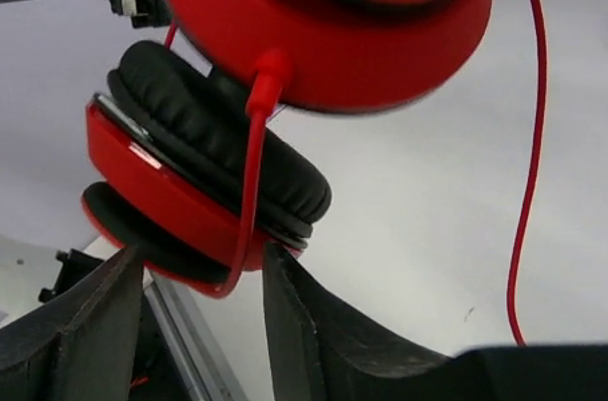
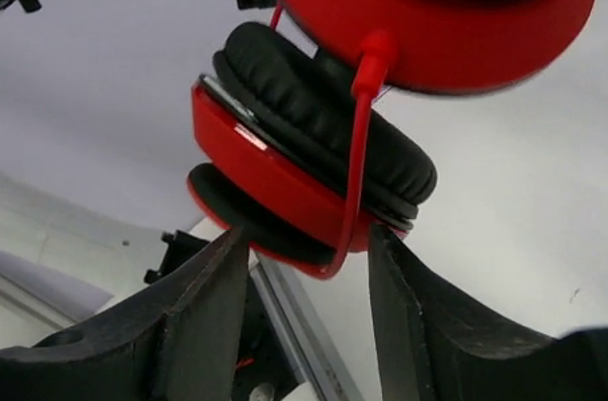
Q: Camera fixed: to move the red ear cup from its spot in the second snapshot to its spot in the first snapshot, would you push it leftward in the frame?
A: yes
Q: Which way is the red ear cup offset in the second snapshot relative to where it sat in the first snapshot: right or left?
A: right
